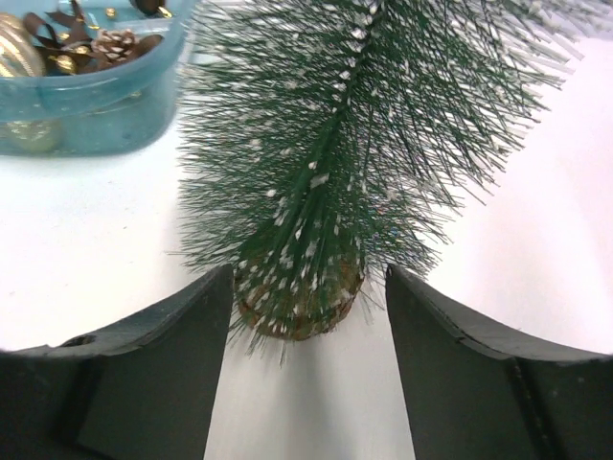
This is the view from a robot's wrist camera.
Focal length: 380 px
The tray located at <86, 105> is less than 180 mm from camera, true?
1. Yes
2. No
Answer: 2.
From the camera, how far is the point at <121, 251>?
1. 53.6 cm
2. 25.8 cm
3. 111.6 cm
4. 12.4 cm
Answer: 2.
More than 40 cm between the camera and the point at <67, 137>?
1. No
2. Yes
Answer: 1.
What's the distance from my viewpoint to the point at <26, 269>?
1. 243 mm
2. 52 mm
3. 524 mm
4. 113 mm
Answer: 1.
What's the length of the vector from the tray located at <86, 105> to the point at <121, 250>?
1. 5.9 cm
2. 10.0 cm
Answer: 2.
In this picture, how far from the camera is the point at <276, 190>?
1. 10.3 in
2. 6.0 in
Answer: 2.
